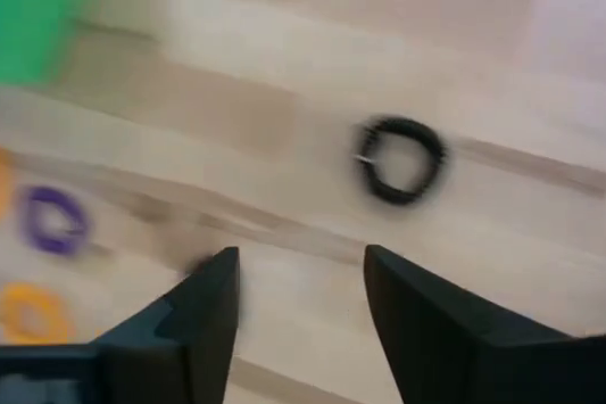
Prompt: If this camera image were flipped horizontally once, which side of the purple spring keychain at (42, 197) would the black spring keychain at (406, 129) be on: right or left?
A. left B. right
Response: A

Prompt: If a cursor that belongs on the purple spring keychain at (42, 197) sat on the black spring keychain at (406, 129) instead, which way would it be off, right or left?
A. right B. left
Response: A

